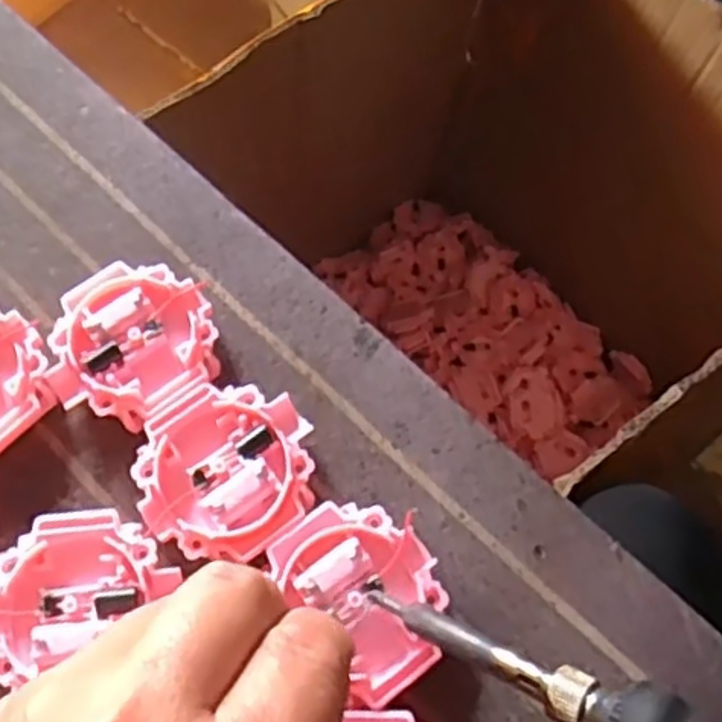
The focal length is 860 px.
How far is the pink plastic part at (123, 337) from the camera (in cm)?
28.4
